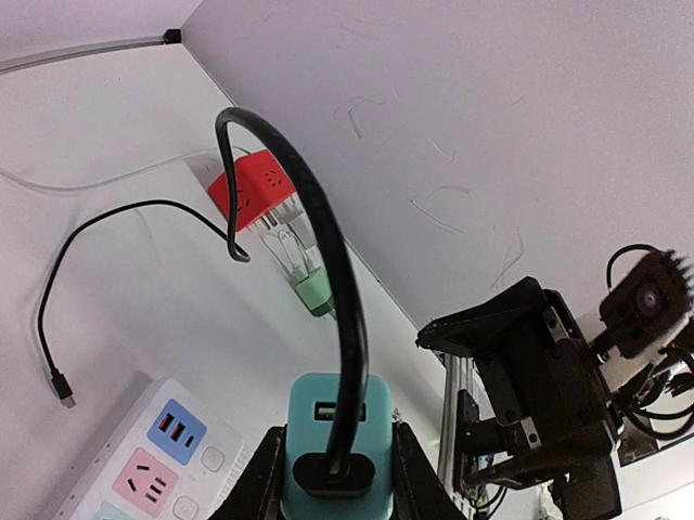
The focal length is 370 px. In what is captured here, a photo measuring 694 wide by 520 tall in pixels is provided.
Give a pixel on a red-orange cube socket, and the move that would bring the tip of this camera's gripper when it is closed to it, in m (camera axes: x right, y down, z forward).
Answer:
(252, 190), offset (-0.082, -0.115, 0.260)

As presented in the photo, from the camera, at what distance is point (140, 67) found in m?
0.37

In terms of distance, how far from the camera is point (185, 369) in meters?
0.27

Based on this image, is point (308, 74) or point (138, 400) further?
point (308, 74)

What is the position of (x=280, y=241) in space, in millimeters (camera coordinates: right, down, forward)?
(-66, -15, 436)

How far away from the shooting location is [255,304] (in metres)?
0.36

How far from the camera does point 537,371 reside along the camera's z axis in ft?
0.60

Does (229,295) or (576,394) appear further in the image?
(229,295)

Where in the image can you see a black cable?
(325, 238)

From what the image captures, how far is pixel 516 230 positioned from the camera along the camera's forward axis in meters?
0.52

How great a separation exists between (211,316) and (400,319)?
34.7 centimetres

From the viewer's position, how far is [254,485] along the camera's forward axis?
6.4 centimetres

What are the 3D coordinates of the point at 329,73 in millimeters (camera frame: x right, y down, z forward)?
(-10, -250, 471)

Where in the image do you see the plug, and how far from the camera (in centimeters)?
(332,434), 6.9 centimeters

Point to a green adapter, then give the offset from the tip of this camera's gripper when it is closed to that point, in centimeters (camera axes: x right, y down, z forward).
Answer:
[315, 293], offset (-2.3, -0.9, 31.6)

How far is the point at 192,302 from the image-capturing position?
0.30 m

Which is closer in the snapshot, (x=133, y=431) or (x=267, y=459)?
(x=267, y=459)

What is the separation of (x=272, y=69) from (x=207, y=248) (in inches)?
11.72

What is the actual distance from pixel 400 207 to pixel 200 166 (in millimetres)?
298

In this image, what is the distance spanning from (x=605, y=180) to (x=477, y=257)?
241mm

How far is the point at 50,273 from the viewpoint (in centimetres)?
20.8
